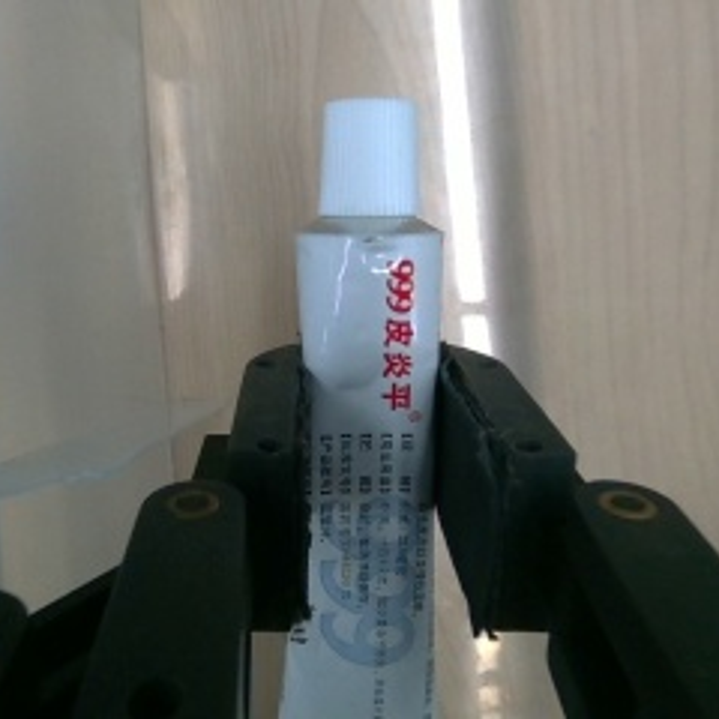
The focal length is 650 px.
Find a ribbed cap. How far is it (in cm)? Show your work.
Pixel: (369, 127)
Edges: (369, 100), (369, 214)
Size in pixels = 214 - 100 = 114 px
True size ≈ 1.5 cm
Depth = focal length * true size / size in pixels = 650 * 1.5 / 114 = 8.6 cm
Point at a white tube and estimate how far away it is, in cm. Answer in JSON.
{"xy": [369, 250], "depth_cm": 8.8}
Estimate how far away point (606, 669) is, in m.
0.063
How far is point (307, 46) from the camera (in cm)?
16.6
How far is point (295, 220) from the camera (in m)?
0.168
